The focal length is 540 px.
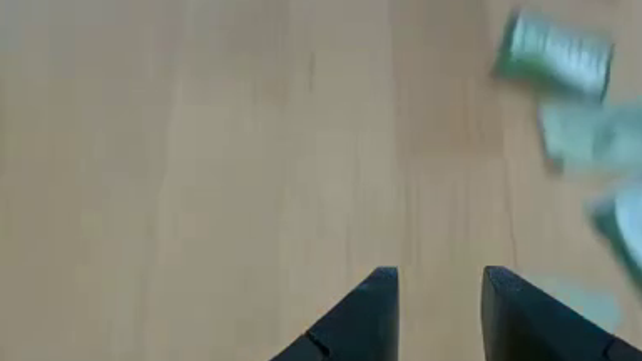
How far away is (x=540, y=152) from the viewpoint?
22.8 cm

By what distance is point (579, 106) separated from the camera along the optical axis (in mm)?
235

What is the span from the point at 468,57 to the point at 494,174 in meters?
0.059

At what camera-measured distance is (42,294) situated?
0.203 meters

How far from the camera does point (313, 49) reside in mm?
246

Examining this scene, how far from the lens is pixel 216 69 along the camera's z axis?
0.242 metres

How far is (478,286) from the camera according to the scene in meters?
0.205

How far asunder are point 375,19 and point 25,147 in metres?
0.157

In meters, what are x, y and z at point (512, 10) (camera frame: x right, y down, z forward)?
(0.093, -0.082, 0.257)

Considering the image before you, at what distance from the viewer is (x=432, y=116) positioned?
0.234 metres

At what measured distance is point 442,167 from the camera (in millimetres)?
224

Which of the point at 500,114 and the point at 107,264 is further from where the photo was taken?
the point at 500,114

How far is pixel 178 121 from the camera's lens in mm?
231

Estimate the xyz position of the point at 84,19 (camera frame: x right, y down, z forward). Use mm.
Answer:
(-103, -71, 250)

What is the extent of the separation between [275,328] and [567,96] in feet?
0.535

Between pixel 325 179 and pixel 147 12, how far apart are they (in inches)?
4.43

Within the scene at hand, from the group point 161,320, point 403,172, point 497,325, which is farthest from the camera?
point 403,172

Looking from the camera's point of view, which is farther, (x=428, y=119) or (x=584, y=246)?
(x=428, y=119)

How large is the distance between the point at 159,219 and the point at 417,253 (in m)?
0.101

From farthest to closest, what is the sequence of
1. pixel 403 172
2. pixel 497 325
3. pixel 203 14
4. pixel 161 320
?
pixel 203 14
pixel 403 172
pixel 161 320
pixel 497 325

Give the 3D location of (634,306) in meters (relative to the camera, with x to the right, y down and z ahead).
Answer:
(0.125, 0.050, 0.202)

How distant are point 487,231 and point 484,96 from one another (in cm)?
6.4

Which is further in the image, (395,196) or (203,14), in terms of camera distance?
(203,14)
